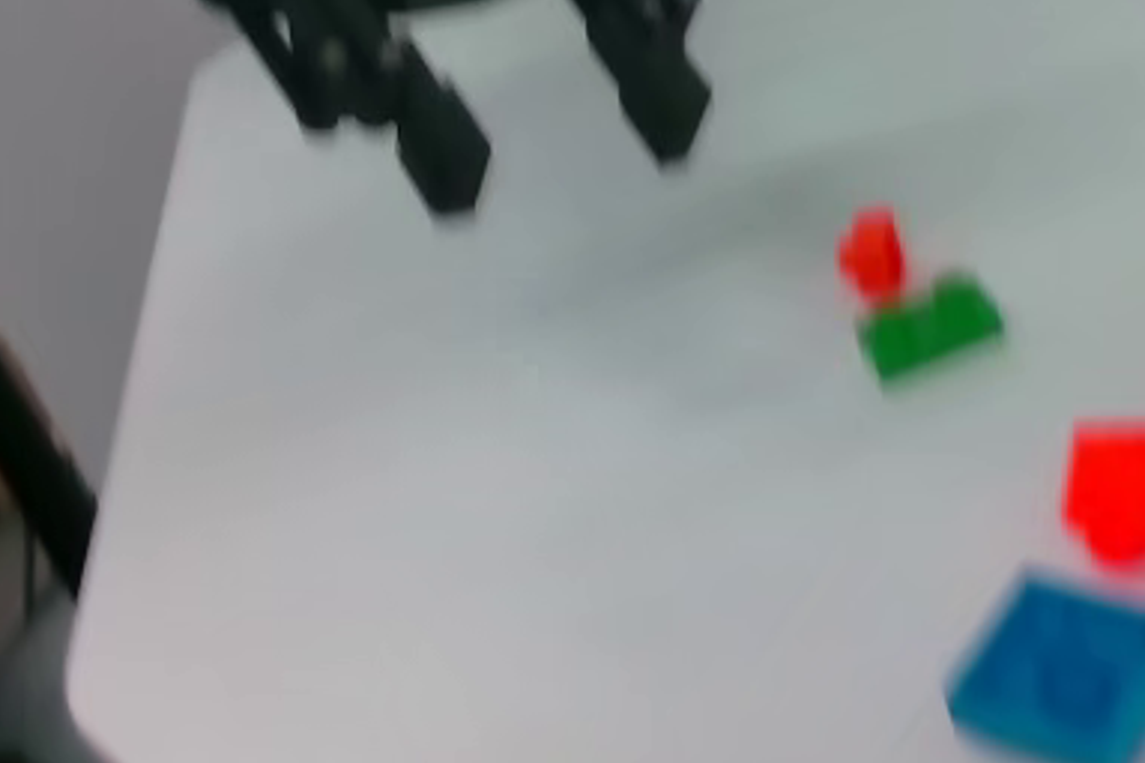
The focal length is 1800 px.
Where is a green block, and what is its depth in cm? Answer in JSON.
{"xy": [928, 330], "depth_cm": 42.4}
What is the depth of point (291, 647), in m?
0.40
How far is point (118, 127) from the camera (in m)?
0.81
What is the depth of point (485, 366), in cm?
48.5
